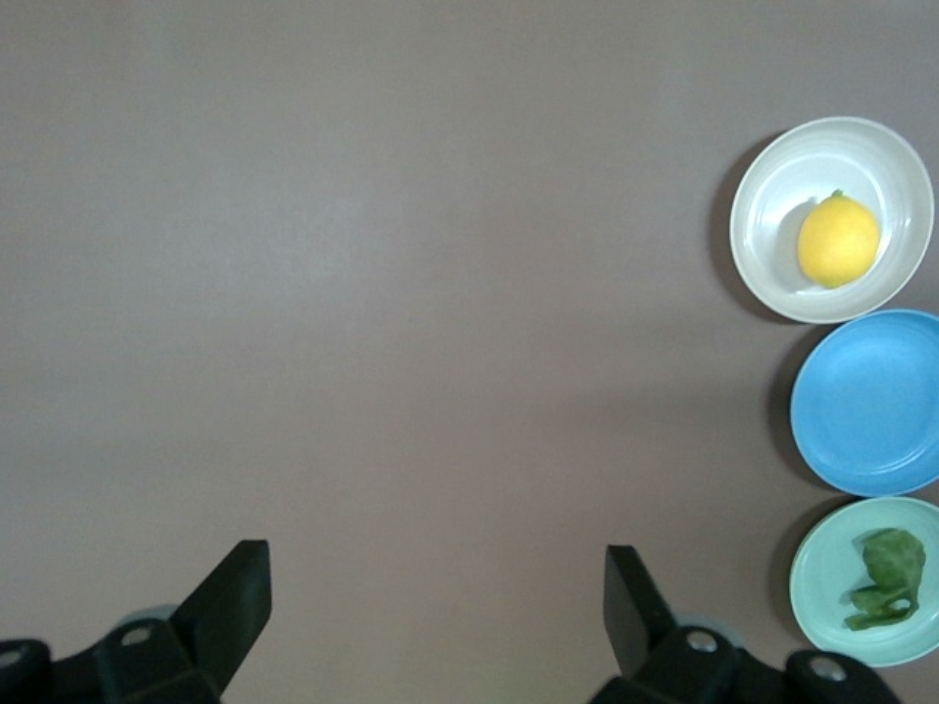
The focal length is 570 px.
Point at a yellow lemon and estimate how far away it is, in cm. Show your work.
Position in the image: (839, 241)
Endpoints: (808, 214), (866, 272)
Apparent size = √((866 - 808)² + (272 - 214)²) = 82 px
Physical size ≈ 7.8 cm
Depth = focal length · physical size / apparent size = 570 · 7.8 / 82 = 54.2 cm
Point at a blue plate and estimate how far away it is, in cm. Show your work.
Position in the image: (872, 404)
Endpoints: (864, 317), (864, 495)
Apparent size = 495 - 317 = 178 px
Physical size ≈ 19.0 cm
Depth = focal length · physical size / apparent size = 570 · 19.0 / 178 = 60.8 cm
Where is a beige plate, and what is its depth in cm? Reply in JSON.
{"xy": [765, 220], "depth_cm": 56.6}
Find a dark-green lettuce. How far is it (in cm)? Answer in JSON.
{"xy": [883, 578], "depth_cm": 61.3}
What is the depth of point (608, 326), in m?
0.59
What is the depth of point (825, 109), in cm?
55.9
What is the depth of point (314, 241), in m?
0.58
